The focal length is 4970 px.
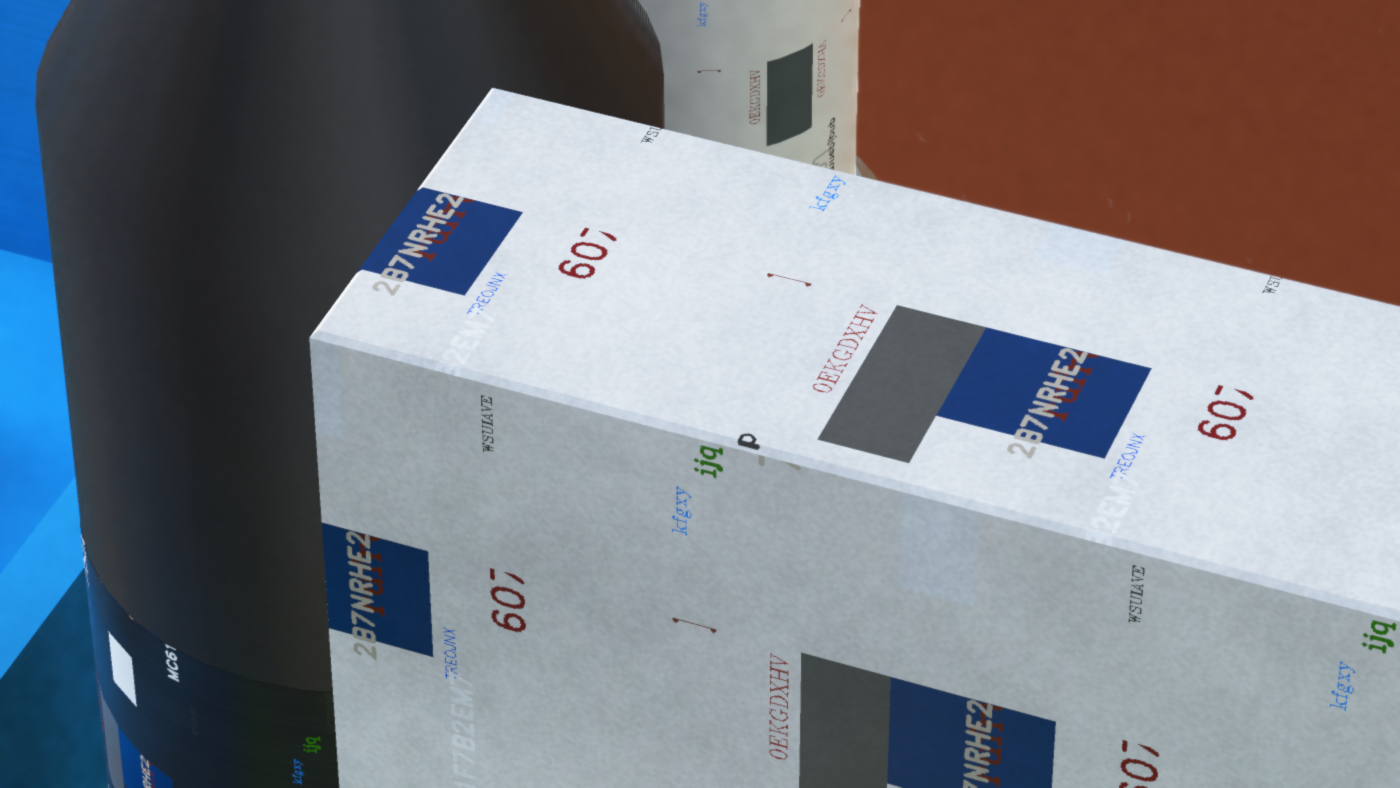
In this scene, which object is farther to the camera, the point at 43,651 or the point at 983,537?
the point at 43,651

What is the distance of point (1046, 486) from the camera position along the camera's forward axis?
566 mm

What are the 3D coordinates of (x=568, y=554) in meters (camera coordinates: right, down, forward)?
(-0.016, 0.019, 0.593)

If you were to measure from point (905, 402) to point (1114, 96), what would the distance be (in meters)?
1.985

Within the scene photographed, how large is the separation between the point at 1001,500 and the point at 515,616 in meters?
0.071

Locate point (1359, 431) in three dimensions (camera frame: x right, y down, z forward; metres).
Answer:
(0.076, 0.004, 0.573)

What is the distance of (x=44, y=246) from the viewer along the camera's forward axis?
3.387ft

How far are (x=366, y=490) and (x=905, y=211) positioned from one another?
0.242 feet

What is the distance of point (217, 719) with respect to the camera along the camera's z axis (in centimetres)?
72.4

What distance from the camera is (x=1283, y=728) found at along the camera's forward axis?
56.6 cm

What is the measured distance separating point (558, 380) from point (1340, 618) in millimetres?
96

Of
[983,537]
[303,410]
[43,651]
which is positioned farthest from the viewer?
[43,651]

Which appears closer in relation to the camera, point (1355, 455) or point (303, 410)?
point (1355, 455)

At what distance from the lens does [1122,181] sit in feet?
8.177

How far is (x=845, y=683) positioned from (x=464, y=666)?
52 mm

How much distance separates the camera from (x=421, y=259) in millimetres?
598

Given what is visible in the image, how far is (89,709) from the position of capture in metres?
0.871

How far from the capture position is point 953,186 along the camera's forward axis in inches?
98.01

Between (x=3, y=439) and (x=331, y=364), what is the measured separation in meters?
0.413

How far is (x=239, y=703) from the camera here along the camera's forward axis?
72.0 centimetres

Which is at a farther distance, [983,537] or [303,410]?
[303,410]

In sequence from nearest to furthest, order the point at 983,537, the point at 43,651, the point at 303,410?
the point at 983,537 → the point at 303,410 → the point at 43,651

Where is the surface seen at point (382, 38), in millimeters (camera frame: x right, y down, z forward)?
(-42, -47, 658)
